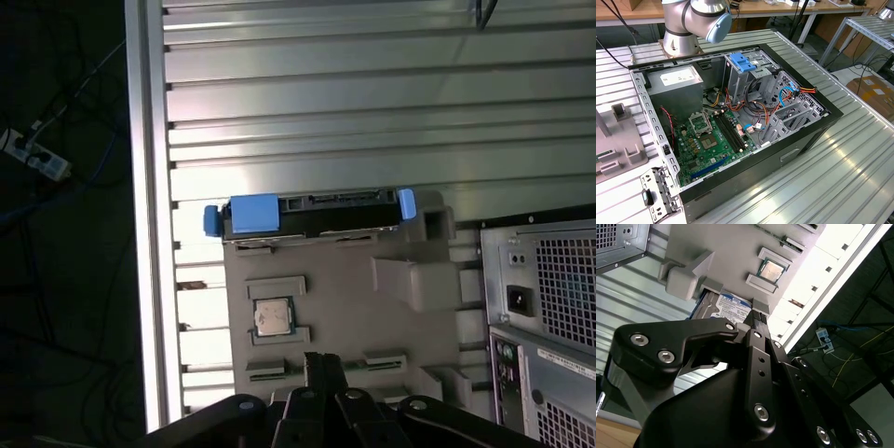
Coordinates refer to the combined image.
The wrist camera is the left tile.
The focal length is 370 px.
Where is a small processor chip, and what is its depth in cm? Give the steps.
Pixel: (272, 319)
Edges: (255, 319), (292, 315)
Size in pixels = √((292 − 255)² + (319 − 315)²) = 37 px
Physical size ≈ 3.5 cm
Depth = focal length × physical size ÷ size in pixels = 370 × 3.5 ÷ 37 = 35.0 cm
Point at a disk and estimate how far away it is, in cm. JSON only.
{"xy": [312, 213], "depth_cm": 20.8}
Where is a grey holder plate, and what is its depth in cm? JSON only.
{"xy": [345, 281], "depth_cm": 35.4}
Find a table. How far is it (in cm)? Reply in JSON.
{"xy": [372, 93], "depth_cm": 37.0}
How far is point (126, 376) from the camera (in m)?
1.142
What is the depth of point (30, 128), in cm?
116.3
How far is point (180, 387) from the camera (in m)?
0.355
